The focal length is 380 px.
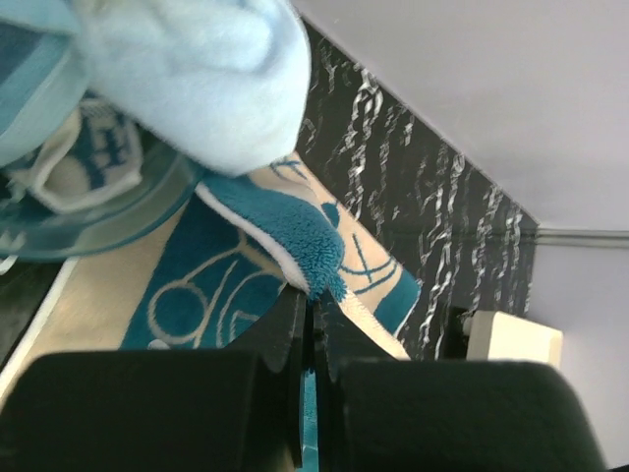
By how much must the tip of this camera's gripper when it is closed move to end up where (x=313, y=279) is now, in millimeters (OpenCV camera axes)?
(1, -6, -21)

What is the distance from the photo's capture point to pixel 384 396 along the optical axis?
0.032 m

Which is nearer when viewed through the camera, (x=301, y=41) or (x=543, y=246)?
(x=301, y=41)

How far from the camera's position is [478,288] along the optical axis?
62.3 cm

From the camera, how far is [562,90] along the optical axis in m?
0.381

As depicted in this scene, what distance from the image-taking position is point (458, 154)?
55.9cm

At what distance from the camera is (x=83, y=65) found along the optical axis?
0.174 metres

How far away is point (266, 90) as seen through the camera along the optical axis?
213 millimetres

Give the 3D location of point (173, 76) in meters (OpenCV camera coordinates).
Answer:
(-0.071, -0.082, 0.191)

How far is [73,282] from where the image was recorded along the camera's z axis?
23.5 cm

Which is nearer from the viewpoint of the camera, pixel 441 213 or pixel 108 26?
pixel 108 26

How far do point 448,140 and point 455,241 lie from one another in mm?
146

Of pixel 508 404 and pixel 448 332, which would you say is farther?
pixel 448 332

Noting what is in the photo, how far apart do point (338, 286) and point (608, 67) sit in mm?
365

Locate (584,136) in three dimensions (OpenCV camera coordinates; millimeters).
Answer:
(320, -123, 453)

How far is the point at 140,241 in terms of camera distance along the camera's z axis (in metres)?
0.262

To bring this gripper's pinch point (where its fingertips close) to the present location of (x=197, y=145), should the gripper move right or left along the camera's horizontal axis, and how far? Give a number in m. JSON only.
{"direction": "left", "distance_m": 0.061}

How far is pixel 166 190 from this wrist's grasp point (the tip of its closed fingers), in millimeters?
112

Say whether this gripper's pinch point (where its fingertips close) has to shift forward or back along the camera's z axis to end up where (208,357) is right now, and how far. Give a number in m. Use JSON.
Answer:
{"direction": "back", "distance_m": 0.115}

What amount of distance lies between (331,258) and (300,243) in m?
0.013

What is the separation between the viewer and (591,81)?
0.357 m

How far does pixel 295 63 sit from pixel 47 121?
128mm

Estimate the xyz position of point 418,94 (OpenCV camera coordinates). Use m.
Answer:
(0.119, -0.168, 0.442)

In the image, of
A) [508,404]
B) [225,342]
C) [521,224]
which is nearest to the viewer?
[508,404]

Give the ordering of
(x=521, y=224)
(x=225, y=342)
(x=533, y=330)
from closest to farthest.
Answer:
(x=225, y=342) → (x=533, y=330) → (x=521, y=224)

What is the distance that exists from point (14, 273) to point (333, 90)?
0.302 m

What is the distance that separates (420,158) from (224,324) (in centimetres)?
32.6
